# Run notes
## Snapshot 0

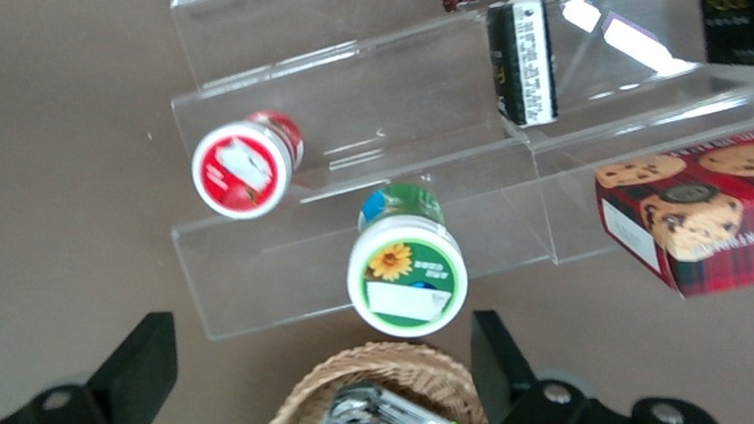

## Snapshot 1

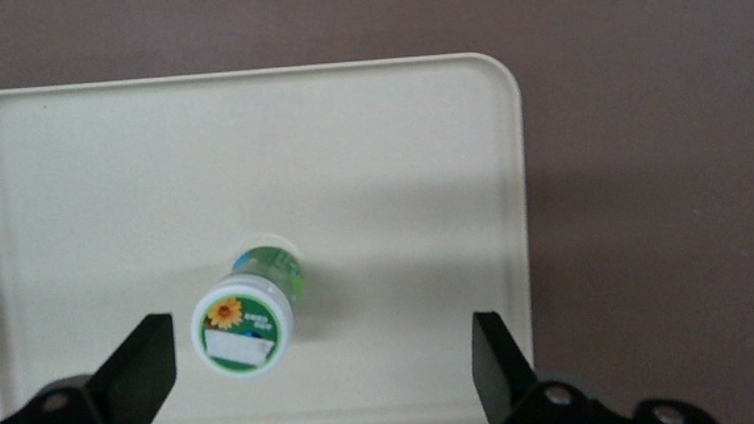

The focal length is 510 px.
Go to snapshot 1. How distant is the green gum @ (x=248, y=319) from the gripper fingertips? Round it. 5 inches
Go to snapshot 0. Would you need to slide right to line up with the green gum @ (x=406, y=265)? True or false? true
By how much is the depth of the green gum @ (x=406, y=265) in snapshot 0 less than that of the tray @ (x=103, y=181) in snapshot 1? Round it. 5 inches
